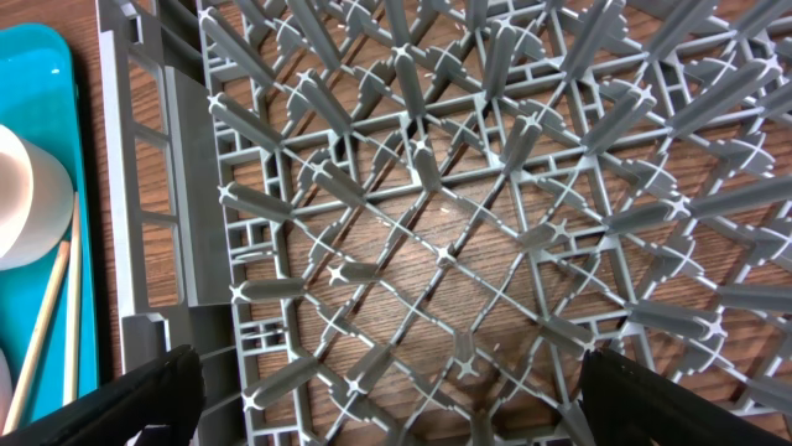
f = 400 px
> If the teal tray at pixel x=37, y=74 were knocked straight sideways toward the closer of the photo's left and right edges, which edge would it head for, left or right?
left
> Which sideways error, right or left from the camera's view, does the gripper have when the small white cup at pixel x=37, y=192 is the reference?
right
